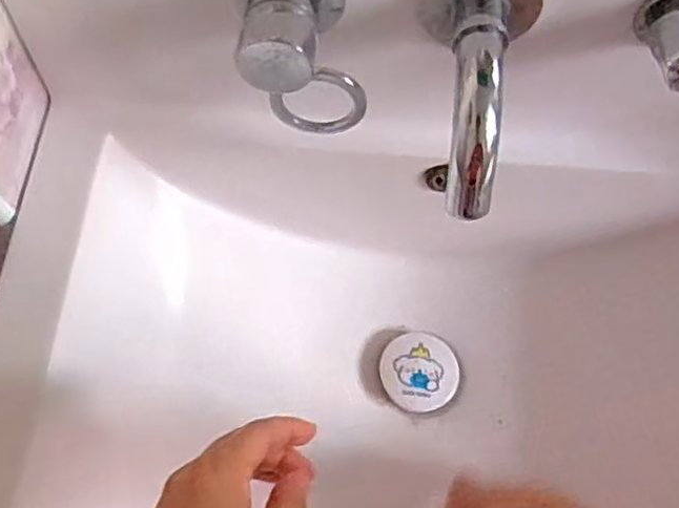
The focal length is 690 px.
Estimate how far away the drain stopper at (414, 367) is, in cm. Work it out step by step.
Opposite edges: (378, 372), (460, 372)
True size ≈ 6.6 cm
Size in the image = 460 - 378 = 82 px
Distance = focal length × true size / size in the image = 690 × 6.6 / 82 = 55.5 cm
